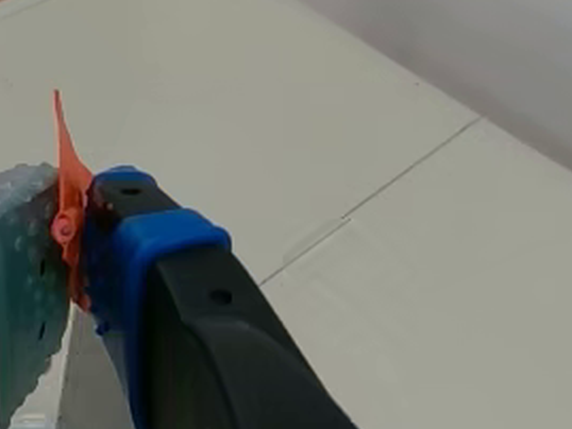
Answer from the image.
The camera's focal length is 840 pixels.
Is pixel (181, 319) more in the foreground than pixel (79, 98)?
yes
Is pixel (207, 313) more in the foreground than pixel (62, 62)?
yes
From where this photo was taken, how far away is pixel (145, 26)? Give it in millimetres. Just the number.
527
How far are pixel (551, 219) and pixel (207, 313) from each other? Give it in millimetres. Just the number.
404
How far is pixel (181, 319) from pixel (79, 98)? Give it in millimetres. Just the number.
411
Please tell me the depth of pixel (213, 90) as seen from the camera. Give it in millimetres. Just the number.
496
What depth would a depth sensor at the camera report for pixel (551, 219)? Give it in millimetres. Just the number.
464
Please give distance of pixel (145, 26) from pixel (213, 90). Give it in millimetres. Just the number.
73
